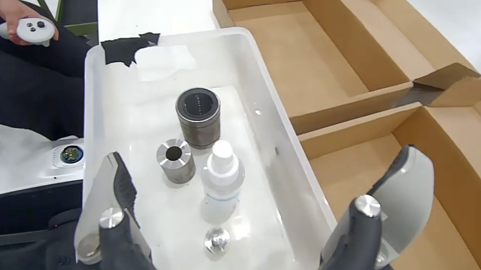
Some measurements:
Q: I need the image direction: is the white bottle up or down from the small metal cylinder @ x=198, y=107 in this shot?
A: Down.
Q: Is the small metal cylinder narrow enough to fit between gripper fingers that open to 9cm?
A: Yes.
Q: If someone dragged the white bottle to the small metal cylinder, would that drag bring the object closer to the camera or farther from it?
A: Farther.
